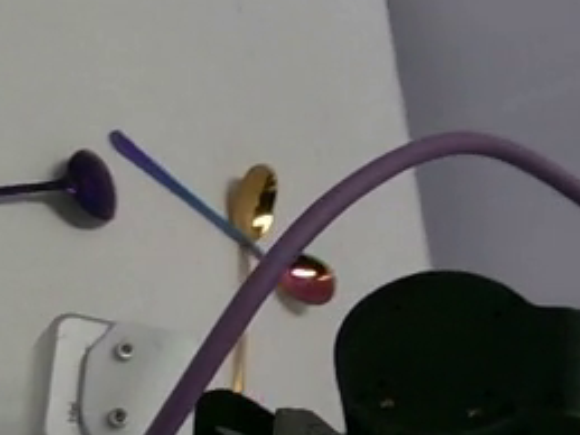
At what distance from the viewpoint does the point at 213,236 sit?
0.557 meters

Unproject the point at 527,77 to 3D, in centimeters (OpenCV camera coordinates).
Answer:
(22.2, -13.1, 90.7)

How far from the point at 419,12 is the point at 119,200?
0.573 meters

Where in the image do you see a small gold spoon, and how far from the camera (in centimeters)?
[251,196], 57.8 centimeters

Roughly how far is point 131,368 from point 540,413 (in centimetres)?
10.7

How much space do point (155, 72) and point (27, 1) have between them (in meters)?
0.103

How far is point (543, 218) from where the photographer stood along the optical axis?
34.64 inches

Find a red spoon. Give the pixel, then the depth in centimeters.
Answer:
(307, 283), 60.3 centimeters

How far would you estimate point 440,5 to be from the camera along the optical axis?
0.966 meters

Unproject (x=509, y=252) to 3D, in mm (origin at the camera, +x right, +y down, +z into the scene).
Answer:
(208, 36, 891)

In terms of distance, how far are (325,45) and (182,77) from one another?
9.06 inches

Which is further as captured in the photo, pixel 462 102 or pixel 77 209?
pixel 462 102

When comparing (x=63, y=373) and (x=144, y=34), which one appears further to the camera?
(x=144, y=34)

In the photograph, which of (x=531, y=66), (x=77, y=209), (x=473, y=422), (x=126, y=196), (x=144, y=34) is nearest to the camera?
(x=473, y=422)

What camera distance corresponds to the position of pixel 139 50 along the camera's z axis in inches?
21.23

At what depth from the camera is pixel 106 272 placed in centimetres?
46.2

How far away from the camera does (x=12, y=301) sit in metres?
0.399

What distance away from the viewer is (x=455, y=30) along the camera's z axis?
953 millimetres

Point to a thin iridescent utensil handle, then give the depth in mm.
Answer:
[166,180], 528 mm

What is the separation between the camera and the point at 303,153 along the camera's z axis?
68.9 cm
